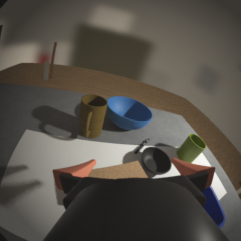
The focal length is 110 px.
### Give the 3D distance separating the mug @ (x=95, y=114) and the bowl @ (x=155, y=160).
0.204 meters.

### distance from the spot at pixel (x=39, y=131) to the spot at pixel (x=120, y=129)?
0.256 meters.

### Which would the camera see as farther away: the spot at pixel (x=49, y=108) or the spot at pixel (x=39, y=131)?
The spot at pixel (x=49, y=108).

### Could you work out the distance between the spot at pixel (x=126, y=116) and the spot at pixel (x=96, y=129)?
0.177 meters.

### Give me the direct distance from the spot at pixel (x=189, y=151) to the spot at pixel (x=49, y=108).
0.500 meters.

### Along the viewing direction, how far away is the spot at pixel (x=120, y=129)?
0.360 meters.

